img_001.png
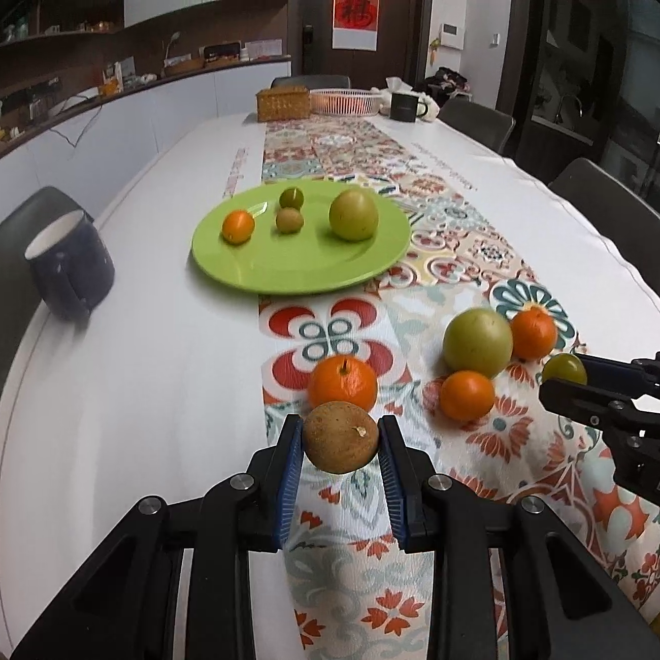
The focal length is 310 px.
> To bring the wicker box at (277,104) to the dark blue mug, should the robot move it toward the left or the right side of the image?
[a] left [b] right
a
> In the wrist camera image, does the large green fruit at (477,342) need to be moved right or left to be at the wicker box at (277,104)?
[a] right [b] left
b
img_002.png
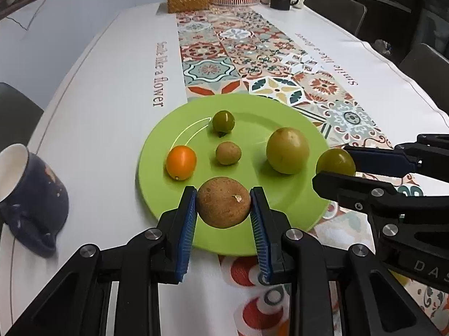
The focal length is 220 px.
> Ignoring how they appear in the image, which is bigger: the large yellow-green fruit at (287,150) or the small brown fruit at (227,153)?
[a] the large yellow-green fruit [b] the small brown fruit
a
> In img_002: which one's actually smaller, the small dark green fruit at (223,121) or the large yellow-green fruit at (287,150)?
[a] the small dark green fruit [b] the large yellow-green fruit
a
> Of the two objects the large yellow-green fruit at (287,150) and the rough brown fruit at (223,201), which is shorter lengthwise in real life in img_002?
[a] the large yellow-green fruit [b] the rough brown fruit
b
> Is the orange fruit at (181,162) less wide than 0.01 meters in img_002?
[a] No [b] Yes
a
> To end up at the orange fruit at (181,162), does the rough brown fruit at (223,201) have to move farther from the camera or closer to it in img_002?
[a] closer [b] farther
b
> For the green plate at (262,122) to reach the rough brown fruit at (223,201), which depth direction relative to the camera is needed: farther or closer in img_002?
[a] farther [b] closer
b
